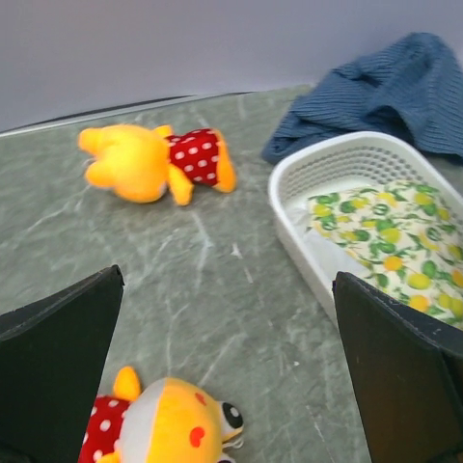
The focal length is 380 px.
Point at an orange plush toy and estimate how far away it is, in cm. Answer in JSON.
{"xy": [140, 161], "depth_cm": 46.7}
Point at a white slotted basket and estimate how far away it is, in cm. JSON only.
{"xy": [363, 158], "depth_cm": 55.6}
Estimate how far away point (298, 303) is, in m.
0.481
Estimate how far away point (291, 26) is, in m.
0.608
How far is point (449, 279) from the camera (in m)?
0.430
